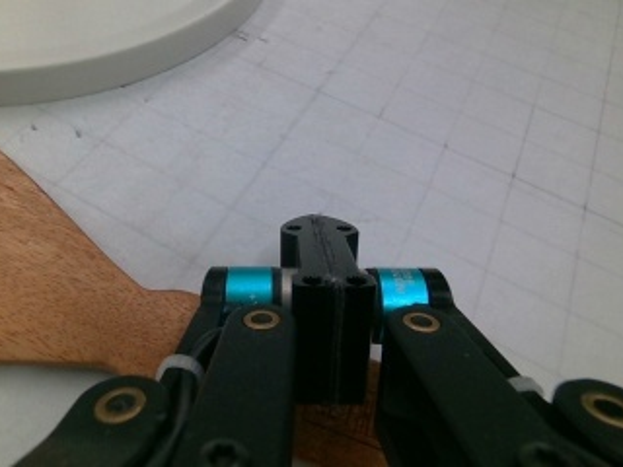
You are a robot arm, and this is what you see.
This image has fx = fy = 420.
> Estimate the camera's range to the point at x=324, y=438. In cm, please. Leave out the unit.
7.9
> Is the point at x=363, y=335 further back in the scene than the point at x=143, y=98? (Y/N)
N
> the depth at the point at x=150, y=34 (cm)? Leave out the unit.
13.5
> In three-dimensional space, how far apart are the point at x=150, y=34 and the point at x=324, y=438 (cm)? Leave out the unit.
13.2
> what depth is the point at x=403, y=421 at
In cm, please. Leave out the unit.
6.4
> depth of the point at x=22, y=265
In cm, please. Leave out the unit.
8.4
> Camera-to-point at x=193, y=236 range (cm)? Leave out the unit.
11.3
